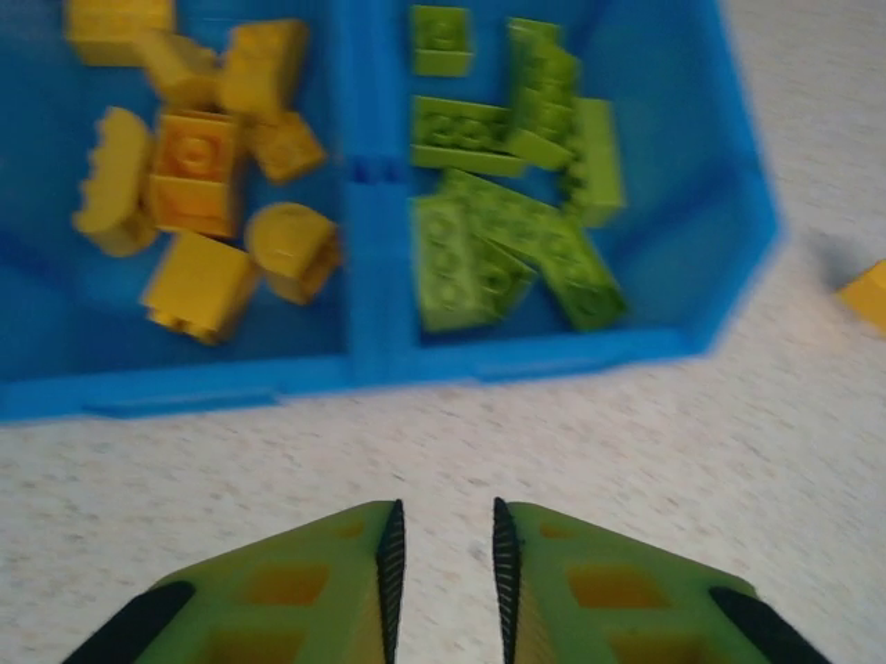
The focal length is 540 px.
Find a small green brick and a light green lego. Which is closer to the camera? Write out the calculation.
Small green brick: at (453, 303), depth ≈ 25.7 cm
Light green lego: at (440, 28), depth ≈ 30.4 cm
Comparison: 25.7 < 30.4
Answer: small green brick
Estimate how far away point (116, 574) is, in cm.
23.6
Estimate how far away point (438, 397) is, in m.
0.279
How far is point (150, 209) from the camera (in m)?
0.250
